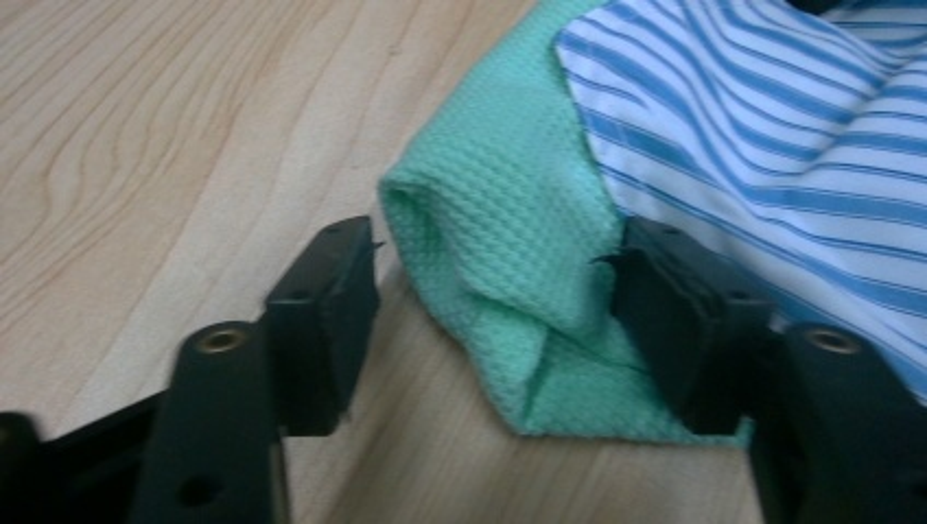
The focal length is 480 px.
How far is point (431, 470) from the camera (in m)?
0.096
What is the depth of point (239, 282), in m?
0.109
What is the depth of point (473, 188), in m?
0.088
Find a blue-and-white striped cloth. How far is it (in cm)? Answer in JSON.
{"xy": [751, 101], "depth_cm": 12.1}
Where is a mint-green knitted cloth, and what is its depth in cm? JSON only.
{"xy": [503, 221], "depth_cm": 8.7}
